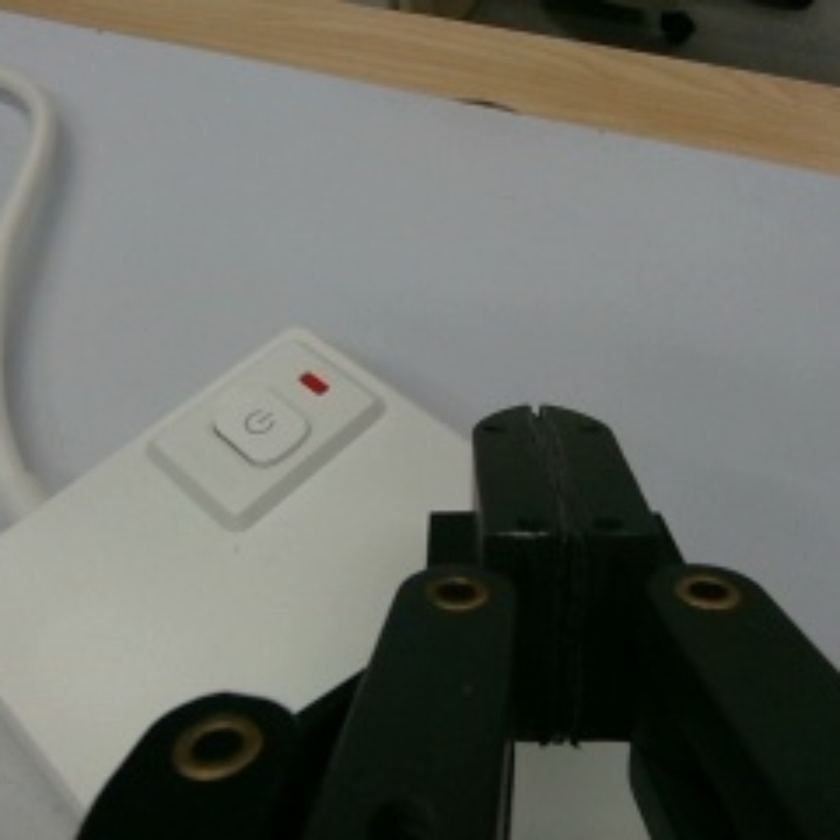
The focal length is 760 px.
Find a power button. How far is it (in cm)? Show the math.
Position in the image: (264, 428)
Edge pixels: (233, 447), (280, 400)
Span in pixels = sqrt((280 - 233)**2 + (447 - 400)**2) = 66 px
Actual span ~ 1.3 cm
Distance = focal length * actual span / span in pixels = 760 * 1.3 / 66 = 15.0 cm
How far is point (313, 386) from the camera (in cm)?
15.1
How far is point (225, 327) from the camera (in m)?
0.196
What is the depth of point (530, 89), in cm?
30.7
